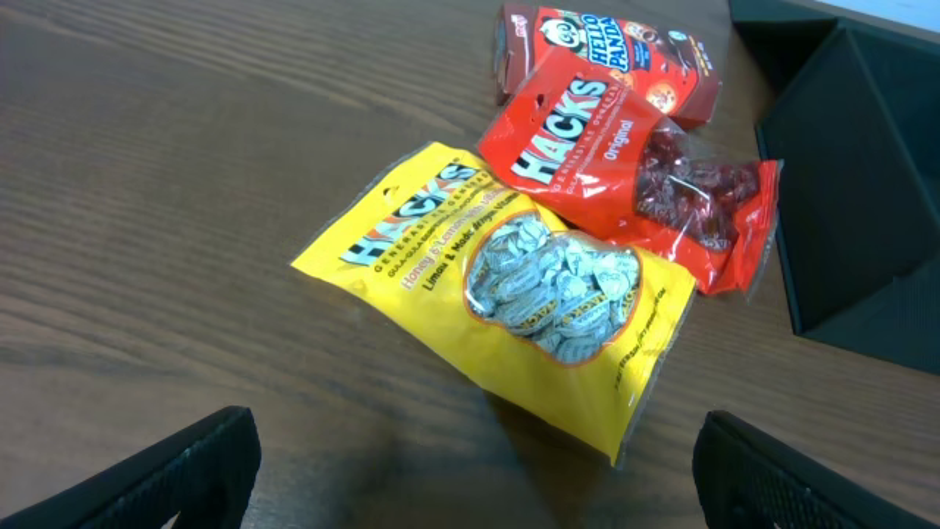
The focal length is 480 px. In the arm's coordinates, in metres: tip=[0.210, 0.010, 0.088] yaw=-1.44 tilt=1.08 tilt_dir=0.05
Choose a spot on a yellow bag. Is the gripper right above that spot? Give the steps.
Yellow bag: at (555, 307)
Spot straight below the gripper: (425, 510)
Gap right in the picture: about 0.043 m
Gap up in the picture: about 0.068 m
Picture right, in the arm's axes = (cos(yaw), sin(yaw)) = (cos(-1.44), sin(-1.44)) = (0.130, -0.991)
Picture up, in the arm's axes = (-sin(yaw), cos(yaw)) = (0.991, 0.130)
Move = gap right * picture right + gap up * picture up = 0.043 * (0.130, -0.991) + 0.068 * (0.991, 0.130) = (0.073, -0.034) m
Goal = tip + move = (0.210, 0.010) + (0.073, -0.034) = (0.283, -0.024) m
Length of the move = sqrt(0.073^2 + (-0.034)^2) = 0.081 m
Lined up (within 0.02 m)? 0.081 >= 0.02, so no
